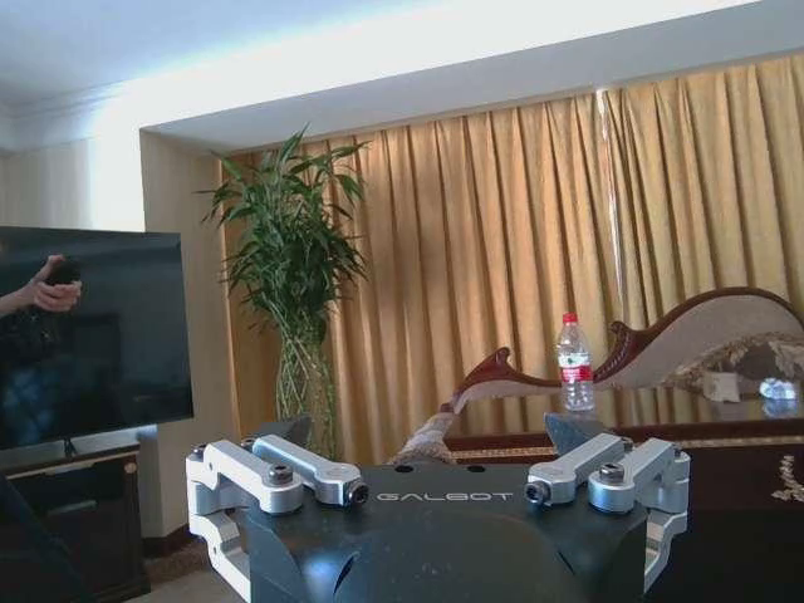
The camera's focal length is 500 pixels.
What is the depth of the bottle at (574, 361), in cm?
103.1
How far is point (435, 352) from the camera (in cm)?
307.0
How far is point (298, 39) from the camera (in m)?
2.431
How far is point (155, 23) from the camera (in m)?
2.201
